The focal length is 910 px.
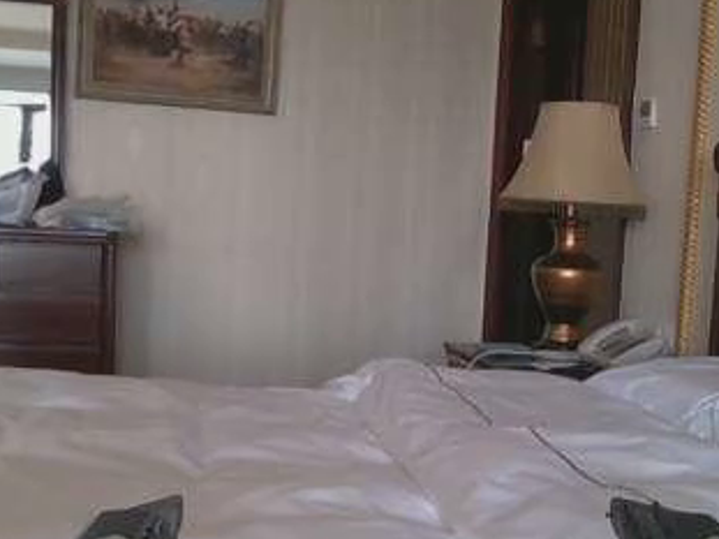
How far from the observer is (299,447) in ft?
4.387

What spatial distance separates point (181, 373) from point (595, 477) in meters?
2.954

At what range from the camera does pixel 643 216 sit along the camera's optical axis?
276.8 centimetres

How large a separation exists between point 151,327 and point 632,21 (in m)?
2.192

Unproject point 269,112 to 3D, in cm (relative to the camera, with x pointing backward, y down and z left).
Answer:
(-382.0, -65.5, 37.6)

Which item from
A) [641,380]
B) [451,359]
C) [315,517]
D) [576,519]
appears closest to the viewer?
[576,519]

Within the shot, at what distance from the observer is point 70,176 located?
144.18 inches

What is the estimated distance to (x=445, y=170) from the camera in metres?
4.004

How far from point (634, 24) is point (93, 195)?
2159 millimetres

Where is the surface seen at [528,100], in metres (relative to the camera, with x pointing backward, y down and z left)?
(-3.926, -0.722, -0.725)

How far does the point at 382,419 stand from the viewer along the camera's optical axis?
59.33 inches

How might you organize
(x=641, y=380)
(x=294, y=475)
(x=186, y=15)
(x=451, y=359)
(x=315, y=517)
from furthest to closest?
1. (x=186, y=15)
2. (x=451, y=359)
3. (x=641, y=380)
4. (x=294, y=475)
5. (x=315, y=517)

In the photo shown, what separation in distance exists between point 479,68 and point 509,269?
2.928ft

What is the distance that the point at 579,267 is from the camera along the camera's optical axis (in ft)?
8.768

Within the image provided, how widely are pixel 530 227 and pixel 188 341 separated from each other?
5.056ft

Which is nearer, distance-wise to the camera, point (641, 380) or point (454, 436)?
point (454, 436)

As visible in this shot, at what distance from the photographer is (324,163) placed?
3887 millimetres

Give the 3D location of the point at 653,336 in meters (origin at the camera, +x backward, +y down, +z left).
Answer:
(-2.426, 0.182, -0.788)

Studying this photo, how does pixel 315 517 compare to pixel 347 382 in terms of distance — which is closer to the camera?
pixel 315 517

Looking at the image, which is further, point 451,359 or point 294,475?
point 451,359

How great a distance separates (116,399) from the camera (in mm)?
1632

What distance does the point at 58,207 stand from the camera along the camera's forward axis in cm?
326.4

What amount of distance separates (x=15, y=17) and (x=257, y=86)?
0.977m
